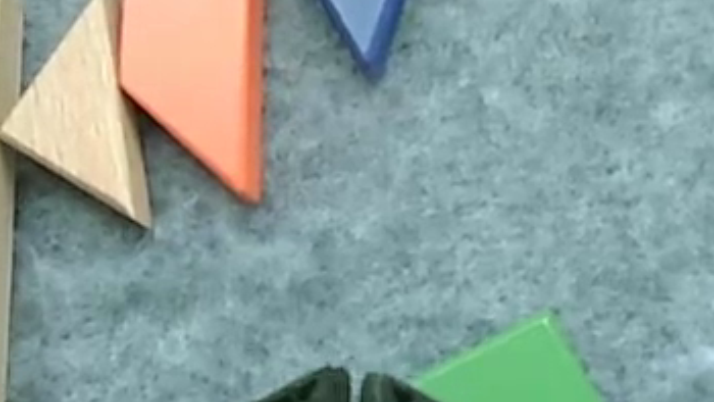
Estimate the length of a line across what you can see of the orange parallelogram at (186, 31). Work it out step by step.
True span ≈ 2.6 cm
Edge pixels: (121, 31), (262, 33)
Span in the image = √((262 − 121)² + (33 − 31)²) = 141 px
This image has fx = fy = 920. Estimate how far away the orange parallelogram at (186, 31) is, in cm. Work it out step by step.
Depth = focal length × true span / span in the image = 920 × 2.6 / 141 = 17.0 cm
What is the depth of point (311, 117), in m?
0.169
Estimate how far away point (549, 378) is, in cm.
13.9
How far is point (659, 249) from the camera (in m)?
0.152
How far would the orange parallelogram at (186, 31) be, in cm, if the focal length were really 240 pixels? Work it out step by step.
Depth = focal length × true span / span in the image = 240 × 2.6 / 141 = 4.4 cm
